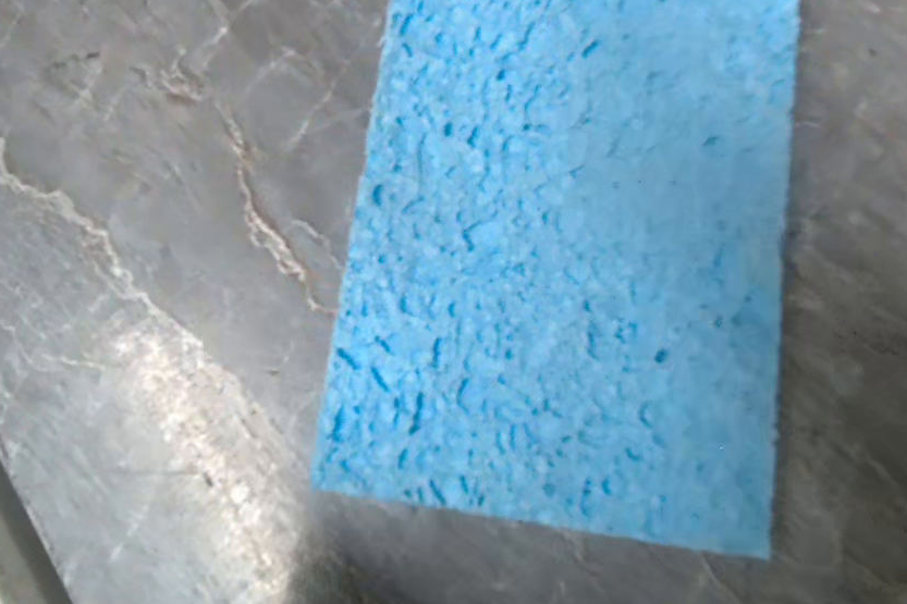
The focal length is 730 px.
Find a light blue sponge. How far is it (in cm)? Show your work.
Location: (568, 177)
Endpoints: (365, 147), (788, 209)
Apparent span = sqrt((788 - 365)^2 + (209 - 147)^2) = 428 px
Actual span: about 7.6 cm
Depth = focal length * actual span / apparent span = 730 * 7.6 / 428 = 13.0 cm
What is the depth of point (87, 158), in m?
0.151
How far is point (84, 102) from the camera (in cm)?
15.3
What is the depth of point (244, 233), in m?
0.147
